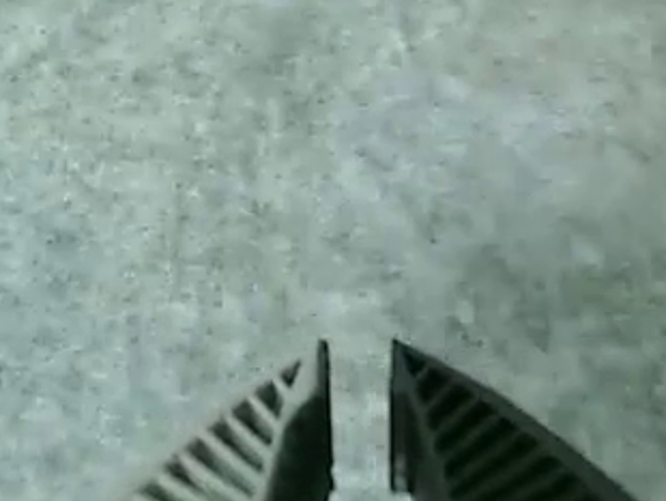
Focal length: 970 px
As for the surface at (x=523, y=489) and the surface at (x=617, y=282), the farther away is the surface at (x=617, y=282).
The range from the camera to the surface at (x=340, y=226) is 6.2 in.
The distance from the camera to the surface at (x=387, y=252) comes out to 6.1 in.
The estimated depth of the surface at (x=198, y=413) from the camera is 6.3 in.
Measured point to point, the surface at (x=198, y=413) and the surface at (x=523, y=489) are 3.0 in apart.
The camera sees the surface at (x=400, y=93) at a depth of 6.2 in.
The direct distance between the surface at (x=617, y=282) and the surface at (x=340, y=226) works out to 1.7 in.
